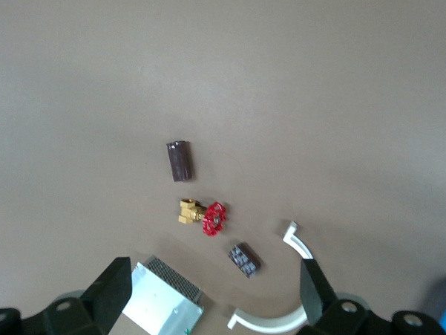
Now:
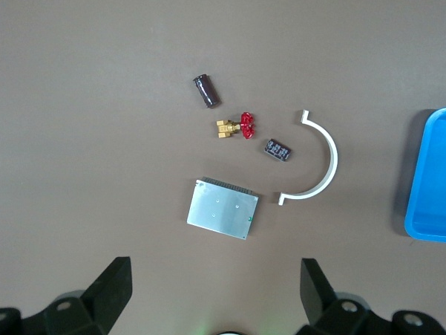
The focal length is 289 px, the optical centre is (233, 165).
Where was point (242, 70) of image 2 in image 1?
[229, 148]
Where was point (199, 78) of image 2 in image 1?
[175, 145]
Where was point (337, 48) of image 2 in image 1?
[357, 159]
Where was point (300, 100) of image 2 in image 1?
[291, 207]
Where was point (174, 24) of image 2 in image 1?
[165, 71]
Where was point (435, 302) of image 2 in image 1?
out of view
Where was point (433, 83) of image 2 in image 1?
out of view
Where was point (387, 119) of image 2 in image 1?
[400, 269]
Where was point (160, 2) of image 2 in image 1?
[156, 41]
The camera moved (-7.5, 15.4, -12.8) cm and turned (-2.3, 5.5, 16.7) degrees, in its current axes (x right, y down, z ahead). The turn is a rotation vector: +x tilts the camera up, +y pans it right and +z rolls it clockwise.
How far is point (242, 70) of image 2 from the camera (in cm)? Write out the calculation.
In image 1: (229, 148)
Lens distortion: small
With the camera's turn undone = (229, 148) rotated by (2.3, -5.5, -16.7) degrees = (195, 142)
Parallax in y = 142 - 70 = 72 px
Pixels from centre = 142 - 165 = -23 px
Depth = (focal length · move down - pixels from centre · move ahead) / parallax = (289 · 15.4 - (-23) · (-12.8)) / 72 = (4450.6 - 294.4) / 72 = 4156.2 / 72 = 57.7 cm
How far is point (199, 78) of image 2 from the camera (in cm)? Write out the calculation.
In image 1: (175, 145)
Lens distortion: small
With the camera's turn undone = (175, 145) rotated by (2.3, -5.5, -16.7) degrees = (141, 155)
Parallax in y = 155 - 78 = 77 px
Pixels from centre = 155 - 165 = -10 px
Depth = (focal length · move down - pixels from centre · move ahead) / parallax = (289 · 15.4 - (-10) · (-12.8)) / 77 = (4450.6 - 128) / 77 = 4322.6 / 77 = 56.1 cm
